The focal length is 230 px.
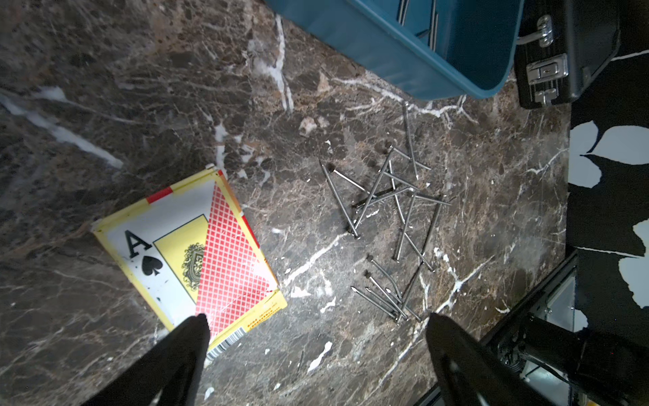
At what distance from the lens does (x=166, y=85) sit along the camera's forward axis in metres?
0.14

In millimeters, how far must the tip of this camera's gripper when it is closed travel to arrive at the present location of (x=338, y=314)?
134

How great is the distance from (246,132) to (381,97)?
0.442ft

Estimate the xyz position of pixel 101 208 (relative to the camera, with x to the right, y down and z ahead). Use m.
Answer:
(-0.122, 0.006, 0.127)

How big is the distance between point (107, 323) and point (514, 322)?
21.80 inches

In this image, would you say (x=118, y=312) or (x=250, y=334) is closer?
(x=118, y=312)

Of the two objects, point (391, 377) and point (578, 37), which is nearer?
point (391, 377)

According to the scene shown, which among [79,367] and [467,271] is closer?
[79,367]

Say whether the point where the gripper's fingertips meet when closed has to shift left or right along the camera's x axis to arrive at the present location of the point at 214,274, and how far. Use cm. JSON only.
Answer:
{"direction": "left", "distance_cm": 6.5}

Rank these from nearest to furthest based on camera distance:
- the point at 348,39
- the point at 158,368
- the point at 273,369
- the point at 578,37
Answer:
the point at 158,368 → the point at 348,39 → the point at 273,369 → the point at 578,37

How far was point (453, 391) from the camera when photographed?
82 millimetres

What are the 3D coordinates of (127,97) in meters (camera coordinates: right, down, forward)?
(-0.109, -0.053, 0.129)

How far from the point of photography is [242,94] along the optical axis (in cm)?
15.8

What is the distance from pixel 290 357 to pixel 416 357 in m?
0.18

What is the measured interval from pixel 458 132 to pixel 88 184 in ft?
1.14

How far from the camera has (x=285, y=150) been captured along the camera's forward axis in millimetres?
177

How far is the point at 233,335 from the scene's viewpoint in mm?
151

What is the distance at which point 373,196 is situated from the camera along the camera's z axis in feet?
0.73

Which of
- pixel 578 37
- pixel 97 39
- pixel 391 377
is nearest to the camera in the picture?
pixel 97 39

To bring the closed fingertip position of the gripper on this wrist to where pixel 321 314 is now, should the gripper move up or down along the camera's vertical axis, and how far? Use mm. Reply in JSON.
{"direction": "down", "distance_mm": 50}

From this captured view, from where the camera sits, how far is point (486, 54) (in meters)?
0.22

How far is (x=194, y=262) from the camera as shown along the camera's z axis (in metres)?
0.14

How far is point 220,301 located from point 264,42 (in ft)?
0.55

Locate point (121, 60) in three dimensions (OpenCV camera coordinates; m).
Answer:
(-0.110, -0.071, 0.126)

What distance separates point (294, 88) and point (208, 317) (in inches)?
6.36

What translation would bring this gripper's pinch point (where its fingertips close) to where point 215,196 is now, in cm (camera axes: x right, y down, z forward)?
(-6.3, -5.1, 4.3)

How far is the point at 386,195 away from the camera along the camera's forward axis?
226mm
